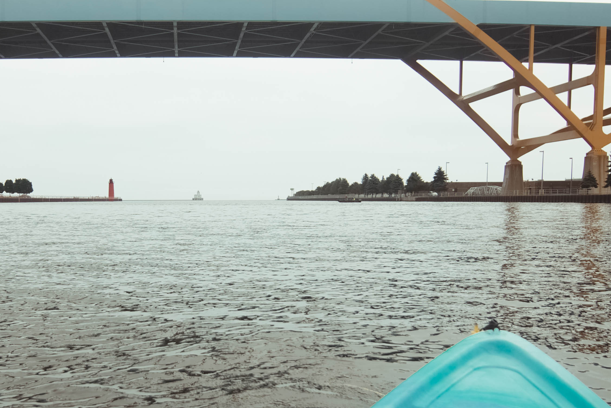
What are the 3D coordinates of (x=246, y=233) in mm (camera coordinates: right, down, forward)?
(-2749, 1383, 29883)

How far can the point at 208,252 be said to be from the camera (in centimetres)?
1909

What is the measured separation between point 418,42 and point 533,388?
56844mm

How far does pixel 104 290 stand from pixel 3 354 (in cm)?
468

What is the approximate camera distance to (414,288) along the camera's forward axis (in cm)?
1205

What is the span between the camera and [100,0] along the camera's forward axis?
159ft

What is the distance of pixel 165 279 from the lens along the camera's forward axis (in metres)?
12.9

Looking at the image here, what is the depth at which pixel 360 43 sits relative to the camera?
5915 cm

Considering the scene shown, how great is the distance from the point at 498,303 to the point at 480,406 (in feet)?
23.4

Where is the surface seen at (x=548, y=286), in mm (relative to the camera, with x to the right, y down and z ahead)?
(4074, 1486, 12233)

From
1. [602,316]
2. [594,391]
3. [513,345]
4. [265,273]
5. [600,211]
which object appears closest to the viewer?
[513,345]

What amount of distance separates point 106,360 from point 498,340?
12.9 ft

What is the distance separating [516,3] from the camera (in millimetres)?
53450

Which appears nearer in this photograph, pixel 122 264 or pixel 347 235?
pixel 122 264

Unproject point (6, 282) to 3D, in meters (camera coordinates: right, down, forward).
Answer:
(-5.58, 1.46, 11.71)

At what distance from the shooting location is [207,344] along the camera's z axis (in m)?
7.32

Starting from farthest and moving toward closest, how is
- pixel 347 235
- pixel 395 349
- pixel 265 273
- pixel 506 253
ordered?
pixel 347 235
pixel 506 253
pixel 265 273
pixel 395 349

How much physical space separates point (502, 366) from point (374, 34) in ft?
178

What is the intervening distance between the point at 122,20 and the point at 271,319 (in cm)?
4381

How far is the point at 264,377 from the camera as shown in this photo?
6.12 m

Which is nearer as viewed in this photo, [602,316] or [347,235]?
[602,316]

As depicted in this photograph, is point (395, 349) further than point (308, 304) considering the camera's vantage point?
No

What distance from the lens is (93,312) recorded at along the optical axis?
902cm
